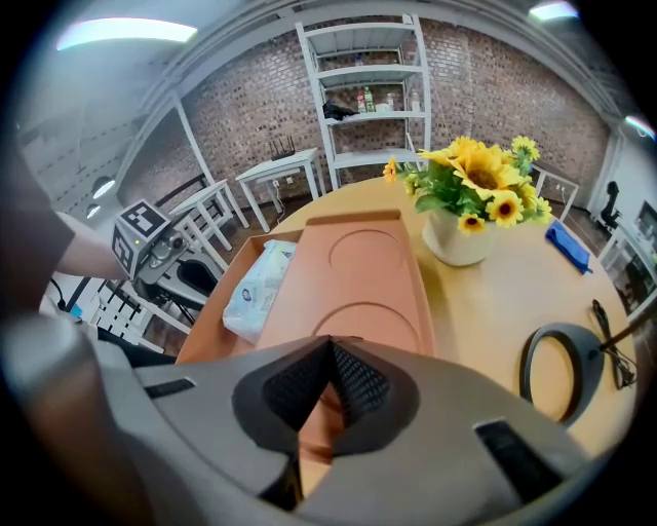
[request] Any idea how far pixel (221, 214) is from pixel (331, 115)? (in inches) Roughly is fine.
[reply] A string stretched from pixel (221, 214) to pixel (331, 115) would measure 98 inches.
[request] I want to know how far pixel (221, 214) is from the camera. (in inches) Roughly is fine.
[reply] The estimated depth of pixel (221, 214) from the camera is 97 inches.
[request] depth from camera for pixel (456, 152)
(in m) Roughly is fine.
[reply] The distance from the camera to pixel (456, 152) is 0.14 meters.
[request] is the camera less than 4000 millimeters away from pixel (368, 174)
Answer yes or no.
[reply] yes
